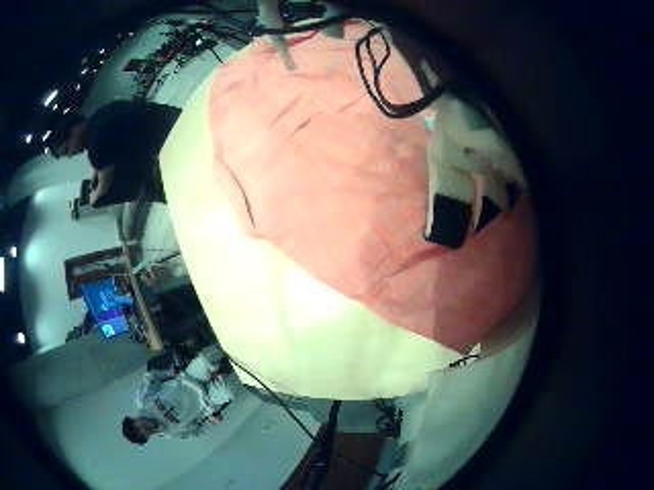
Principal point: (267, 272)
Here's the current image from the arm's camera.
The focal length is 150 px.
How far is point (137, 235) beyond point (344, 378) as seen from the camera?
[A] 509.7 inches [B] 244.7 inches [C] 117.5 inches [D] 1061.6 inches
[C]
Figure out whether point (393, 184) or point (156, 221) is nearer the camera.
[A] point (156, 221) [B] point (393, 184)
[B]
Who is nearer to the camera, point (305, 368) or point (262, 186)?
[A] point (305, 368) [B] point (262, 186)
[B]
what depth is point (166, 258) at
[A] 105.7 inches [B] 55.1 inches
[B]
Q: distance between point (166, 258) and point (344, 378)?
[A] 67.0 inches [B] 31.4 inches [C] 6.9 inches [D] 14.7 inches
[A]
